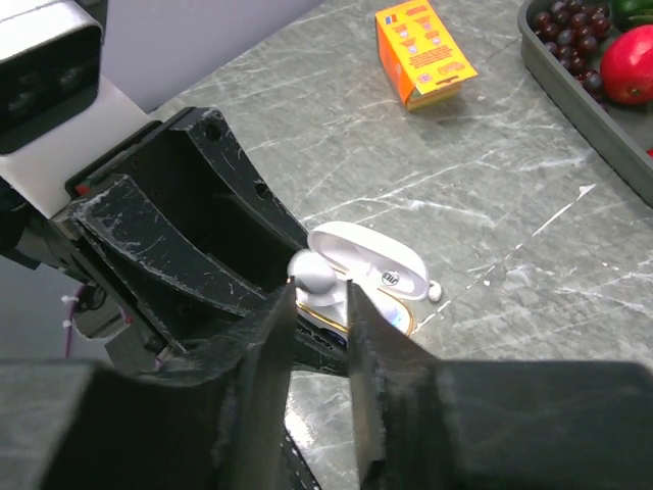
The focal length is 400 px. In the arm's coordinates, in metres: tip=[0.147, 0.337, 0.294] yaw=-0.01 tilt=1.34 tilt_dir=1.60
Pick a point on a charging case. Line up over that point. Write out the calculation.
Charging case: pixel (363, 255)
Spot straight below the gripper: (326, 302)
Gap right in the image ≈ 0.016 m
Gap up in the image ≈ 0.017 m
Image right, in the arm's axes = (cos(yaw), sin(yaw)) = (cos(-0.01), sin(-0.01)) = (1.000, -0.010)
Image up, in the arm's axes = (-sin(yaw), cos(yaw)) = (0.010, 1.000)
Move = gap right · image right + gap up · image up = 0.016 · (1.000, -0.010) + 0.017 · (0.010, 1.000) = (0.016, 0.017) m
New position = tip + move = (0.147, 0.337) + (0.016, 0.017) = (0.163, 0.354) m
Length of the move = √(0.016² + 0.017²) = 0.023 m
Already lined up (within 0.02 m)? 0.023 ≥ 0.02, so no
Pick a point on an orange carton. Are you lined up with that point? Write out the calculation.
Orange carton: pixel (427, 66)
Spot straight below the gripper: (326, 302)
Gap right in the image ≈ 0.075 m
Gap up in the image ≈ 0.351 m
Image right, in the arm's axes = (cos(yaw), sin(yaw)) = (cos(-0.01), sin(-0.01)) = (1.000, -0.010)
Image up, in the arm's axes = (-sin(yaw), cos(yaw)) = (0.010, 1.000)
Move = gap right · image right + gap up · image up = 0.075 · (1.000, -0.010) + 0.351 · (0.010, 1.000) = (0.079, 0.350) m
New position = tip + move = (0.147, 0.337) + (0.079, 0.350) = (0.226, 0.687) m
Length of the move = √(0.079² + 0.350²) = 0.359 m
Lined up (within 0.02 m)? 0.359 ≥ 0.02, so no
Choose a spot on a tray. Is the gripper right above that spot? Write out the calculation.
Tray: pixel (619, 133)
Spot straight below the gripper: (326, 302)
Gap right in the image ≈ 0.258 m
Gap up in the image ≈ 0.233 m
Image right, in the arm's axes = (cos(yaw), sin(yaw)) = (cos(-0.01), sin(-0.01)) = (1.000, -0.010)
Image up, in the arm's axes = (-sin(yaw), cos(yaw)) = (0.010, 1.000)
Move = gap right · image right + gap up · image up = 0.258 · (1.000, -0.010) + 0.233 · (0.010, 1.000) = (0.260, 0.230) m
New position = tip + move = (0.147, 0.337) + (0.260, 0.230) = (0.407, 0.567) m
Length of the move = √(0.260² + 0.230²) = 0.347 m
Lined up (within 0.02 m)? 0.347 ≥ 0.02, so no
